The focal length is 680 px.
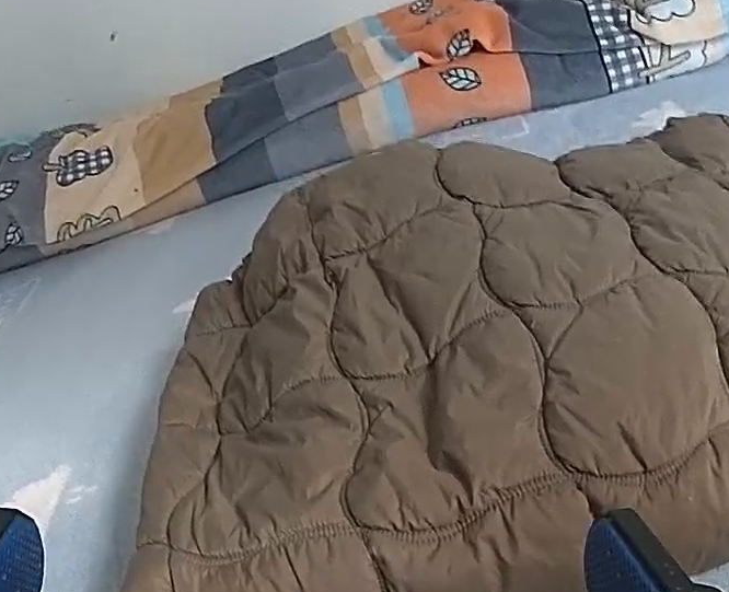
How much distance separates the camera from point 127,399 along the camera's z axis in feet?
1.922

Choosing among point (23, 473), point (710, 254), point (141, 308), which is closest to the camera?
point (710, 254)

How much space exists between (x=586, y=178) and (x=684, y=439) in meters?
0.215

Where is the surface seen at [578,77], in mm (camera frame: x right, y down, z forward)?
(303, -307, 879)

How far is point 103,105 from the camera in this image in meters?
1.332

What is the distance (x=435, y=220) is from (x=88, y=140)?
762 millimetres

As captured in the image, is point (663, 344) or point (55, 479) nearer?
point (663, 344)

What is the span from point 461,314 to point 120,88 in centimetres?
120.6

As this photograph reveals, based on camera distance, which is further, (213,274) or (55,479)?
(213,274)

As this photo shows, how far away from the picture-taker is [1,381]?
0.688 metres

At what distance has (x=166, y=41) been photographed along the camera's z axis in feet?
4.188

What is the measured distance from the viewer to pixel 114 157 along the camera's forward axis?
3.072 feet

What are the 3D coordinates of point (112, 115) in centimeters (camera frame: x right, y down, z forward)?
(-53.7, -39.5, 134.4)

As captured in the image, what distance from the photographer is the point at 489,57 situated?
34.80 inches

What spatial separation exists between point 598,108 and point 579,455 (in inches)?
27.85

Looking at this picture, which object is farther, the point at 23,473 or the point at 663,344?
the point at 23,473

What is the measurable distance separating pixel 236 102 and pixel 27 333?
44.1 cm

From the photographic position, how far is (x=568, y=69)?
2.873 feet

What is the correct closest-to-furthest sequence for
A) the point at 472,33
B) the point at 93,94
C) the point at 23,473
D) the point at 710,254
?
1. the point at 710,254
2. the point at 23,473
3. the point at 472,33
4. the point at 93,94

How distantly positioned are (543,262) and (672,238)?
0.080m

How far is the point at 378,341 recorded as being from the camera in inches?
14.24

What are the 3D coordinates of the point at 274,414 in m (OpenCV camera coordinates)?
(-0.049, 0.064, 0.359)

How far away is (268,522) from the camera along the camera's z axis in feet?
0.977
